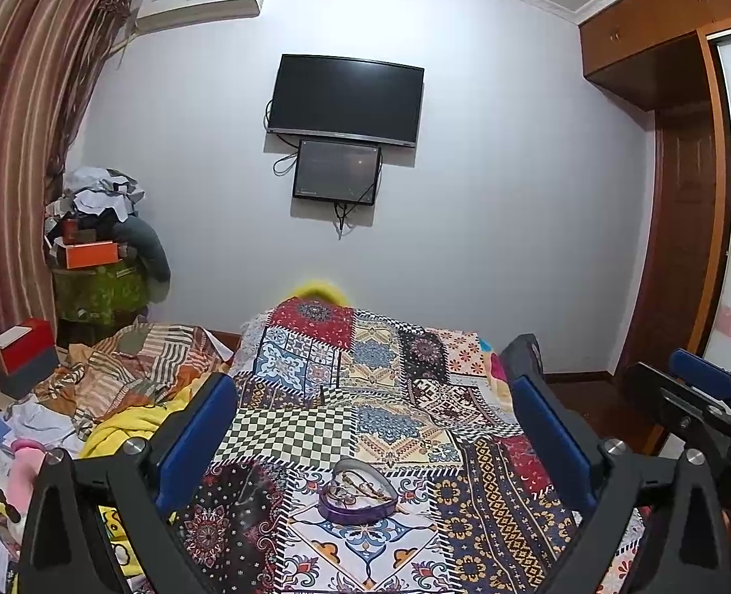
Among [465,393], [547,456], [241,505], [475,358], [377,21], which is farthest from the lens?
[377,21]

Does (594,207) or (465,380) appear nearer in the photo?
(465,380)

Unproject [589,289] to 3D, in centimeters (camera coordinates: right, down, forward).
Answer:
(142.9, -3.1, 177.4)

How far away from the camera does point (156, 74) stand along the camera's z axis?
132.3 cm

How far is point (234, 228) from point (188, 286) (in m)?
0.436

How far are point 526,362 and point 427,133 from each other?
131.6 centimetres

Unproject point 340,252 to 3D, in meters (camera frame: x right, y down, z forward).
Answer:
(-0.124, -0.224, 1.660)

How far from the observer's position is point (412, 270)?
169.8 cm

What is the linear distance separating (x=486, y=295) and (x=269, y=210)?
4.070 feet

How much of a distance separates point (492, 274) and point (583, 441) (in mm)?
1750

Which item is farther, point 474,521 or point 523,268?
point 523,268

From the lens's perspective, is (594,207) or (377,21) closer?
(377,21)

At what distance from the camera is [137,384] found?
2.524 feet

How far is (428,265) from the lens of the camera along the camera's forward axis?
1694 millimetres

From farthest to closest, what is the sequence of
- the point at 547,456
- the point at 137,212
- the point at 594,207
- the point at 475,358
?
the point at 594,207
the point at 137,212
the point at 475,358
the point at 547,456

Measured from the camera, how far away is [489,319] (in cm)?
179.2

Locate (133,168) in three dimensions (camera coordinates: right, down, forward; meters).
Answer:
(-1.343, -0.714, 1.457)

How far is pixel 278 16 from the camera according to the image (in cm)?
128.6

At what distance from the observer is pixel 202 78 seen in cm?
136.2

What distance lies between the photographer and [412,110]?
141.5 cm

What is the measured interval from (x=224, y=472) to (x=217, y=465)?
2.2cm

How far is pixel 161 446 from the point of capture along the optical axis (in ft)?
0.248

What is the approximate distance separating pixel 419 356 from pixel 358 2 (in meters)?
1.823
